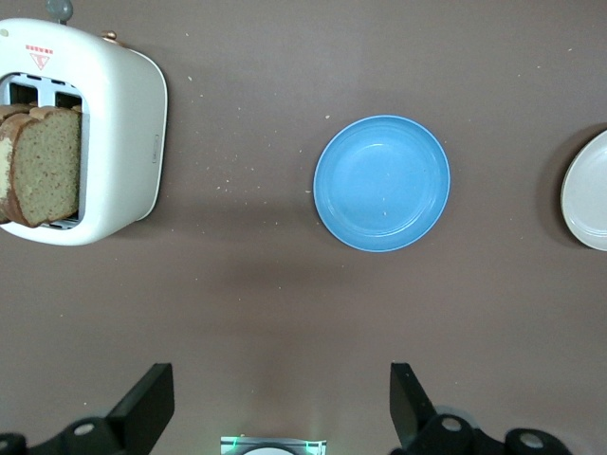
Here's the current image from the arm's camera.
- Suppose the bread located at [39, 141] gets flicked horizontally so it leaves the picture as soon as possible. Does it go left or right? Format: JSON
- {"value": "left"}
- For someone standing in front of the camera and facing it, is the bread located at [39, 141] to their right or left? Format: JSON
- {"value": "right"}
